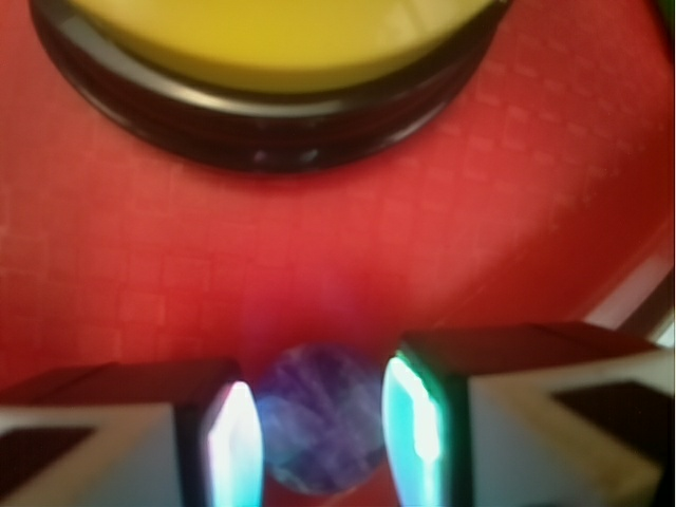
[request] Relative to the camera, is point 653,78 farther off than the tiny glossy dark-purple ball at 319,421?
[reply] Yes.
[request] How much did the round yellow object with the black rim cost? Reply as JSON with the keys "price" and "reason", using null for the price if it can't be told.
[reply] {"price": null, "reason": "The photo can't show what the object cost."}
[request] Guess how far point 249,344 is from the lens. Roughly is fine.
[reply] Roughly 7 centimeters.
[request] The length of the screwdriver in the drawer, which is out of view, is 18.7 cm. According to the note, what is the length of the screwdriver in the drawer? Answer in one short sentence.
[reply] The screwdriver is 18.7 cm long.
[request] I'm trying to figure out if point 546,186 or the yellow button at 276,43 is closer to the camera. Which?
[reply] It's the yellow button at 276,43.
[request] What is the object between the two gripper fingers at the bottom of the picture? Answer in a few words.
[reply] A dark-purple ball
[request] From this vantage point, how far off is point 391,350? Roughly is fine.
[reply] About 8 centimeters.
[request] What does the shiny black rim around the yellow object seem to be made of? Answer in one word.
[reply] Plastic
